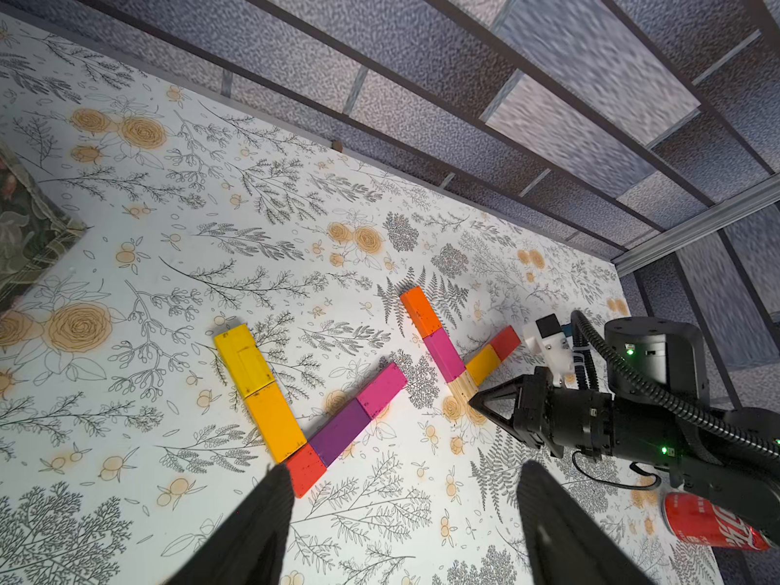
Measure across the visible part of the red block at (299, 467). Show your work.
Physical size ≈ 3.1 cm
Edge pixels: (291, 456), (313, 485)
Apparent size = √((313 − 291)² + (485 − 456)²) = 36 px
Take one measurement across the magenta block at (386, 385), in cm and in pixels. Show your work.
Physical size ≈ 5.8 cm
Edge pixels: (363, 409), (401, 371)
Apparent size = √((401 − 363)² + (409 − 371)²) = 54 px
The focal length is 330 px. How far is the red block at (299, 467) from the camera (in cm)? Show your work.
Distance = focal length × physical size / apparent size = 330 × 3.1 / 36 = 28.4 cm
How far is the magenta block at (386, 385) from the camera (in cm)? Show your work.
Distance = focal length × physical size / apparent size = 330 × 5.8 / 54 = 35.4 cm
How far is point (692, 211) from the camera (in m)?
0.712
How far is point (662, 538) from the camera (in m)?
0.512
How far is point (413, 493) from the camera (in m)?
0.344
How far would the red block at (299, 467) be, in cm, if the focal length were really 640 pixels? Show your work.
Distance = focal length × physical size / apparent size = 640 × 3.1 / 36 = 55.1 cm
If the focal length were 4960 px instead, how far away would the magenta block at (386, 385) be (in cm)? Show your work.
Distance = focal length × physical size / apparent size = 4960 × 5.8 / 54 = 532.7 cm
